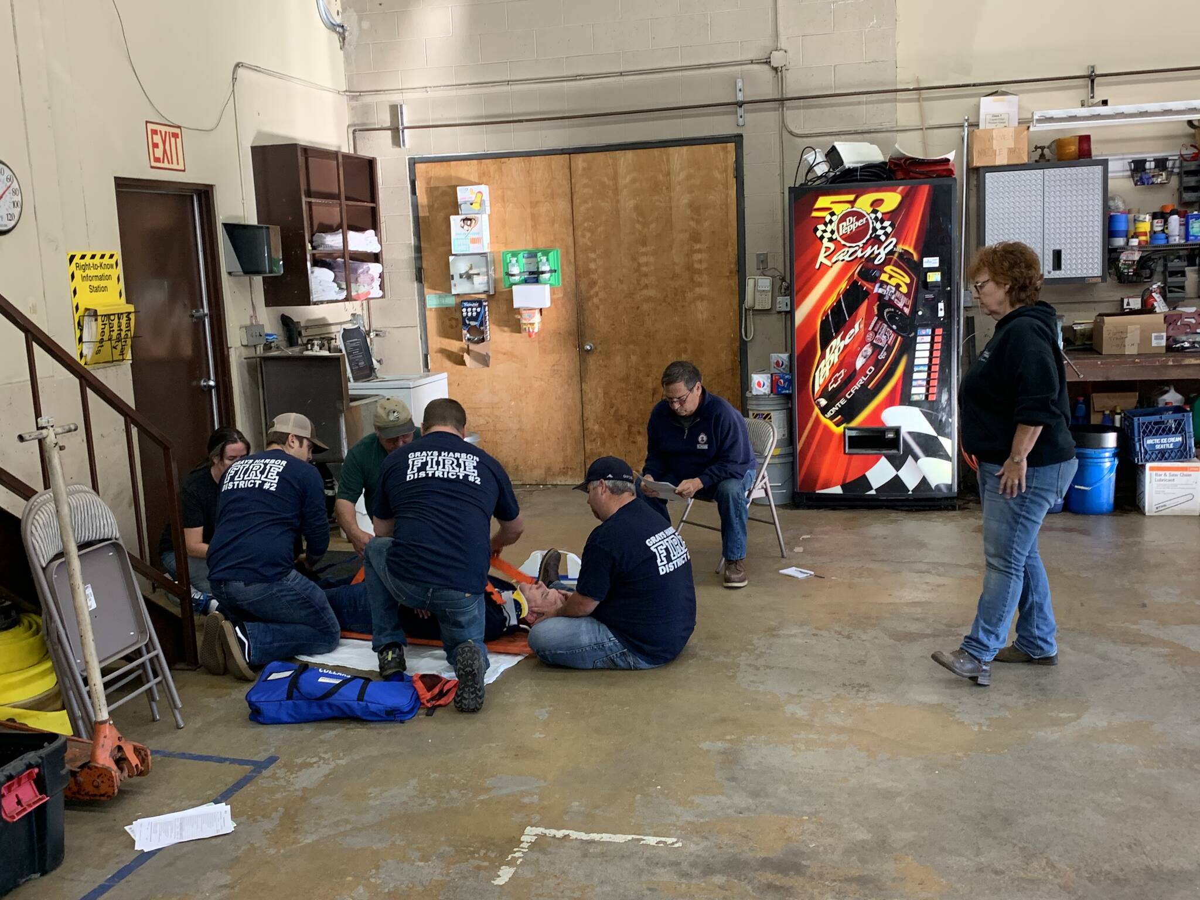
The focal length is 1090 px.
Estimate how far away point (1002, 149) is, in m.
6.762
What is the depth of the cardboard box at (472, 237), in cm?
774.2
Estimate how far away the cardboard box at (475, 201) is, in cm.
771.9
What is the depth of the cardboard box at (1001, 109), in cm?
688.3
